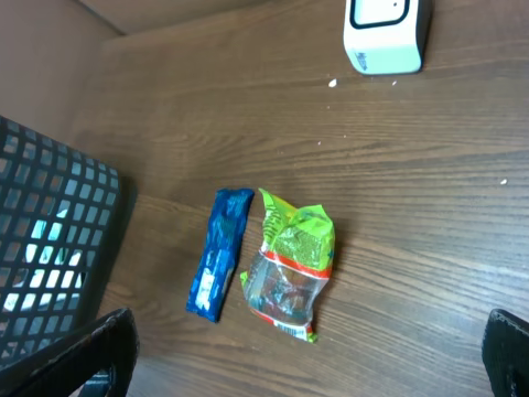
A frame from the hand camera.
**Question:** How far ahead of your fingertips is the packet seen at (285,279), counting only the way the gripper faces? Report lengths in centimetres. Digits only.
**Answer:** 25.5

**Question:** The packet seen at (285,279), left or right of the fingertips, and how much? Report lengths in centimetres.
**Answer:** 2.7 left

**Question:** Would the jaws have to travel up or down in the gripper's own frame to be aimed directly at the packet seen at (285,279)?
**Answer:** down

